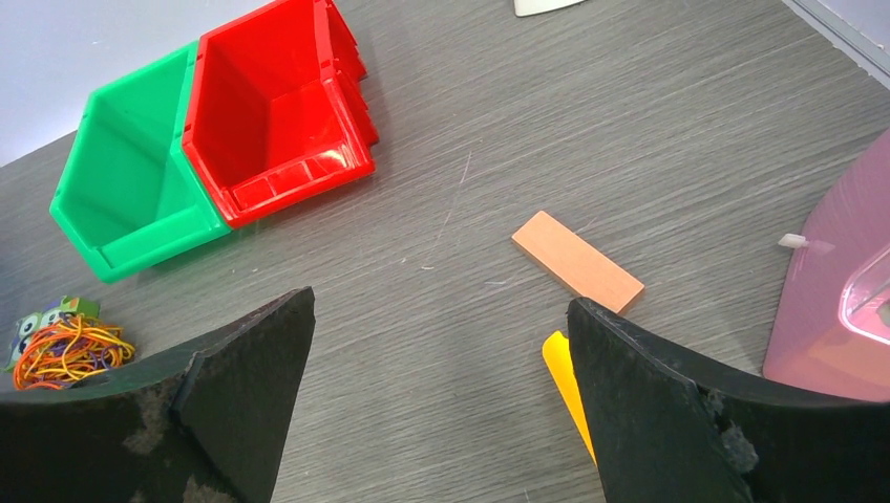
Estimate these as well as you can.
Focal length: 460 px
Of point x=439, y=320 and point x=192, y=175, point x=192, y=175 is higher.
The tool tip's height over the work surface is 11.4 centimeters.
